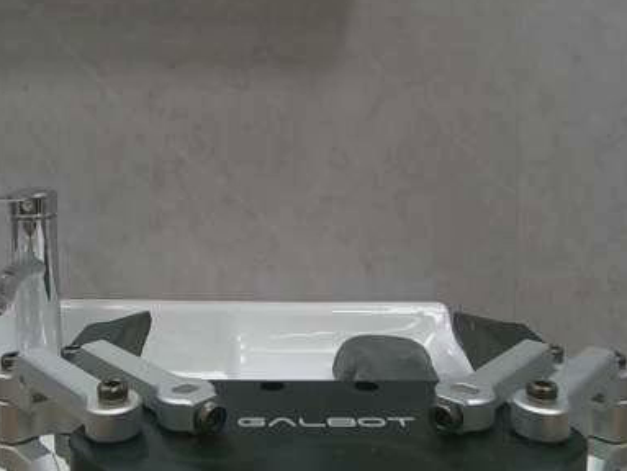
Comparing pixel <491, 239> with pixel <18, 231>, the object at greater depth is pixel <491, 239>.
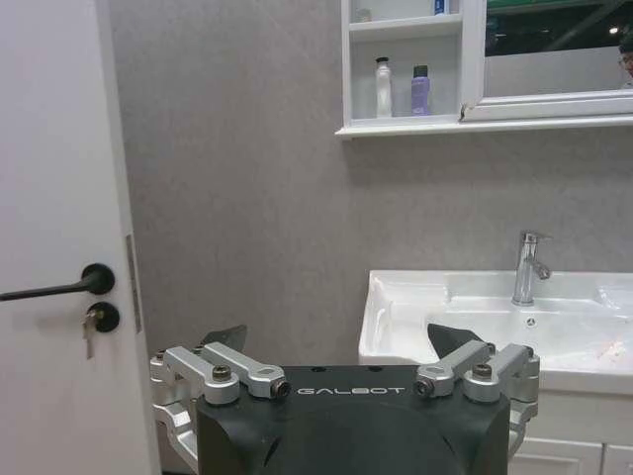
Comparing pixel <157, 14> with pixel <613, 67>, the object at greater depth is pixel <157, 14>.
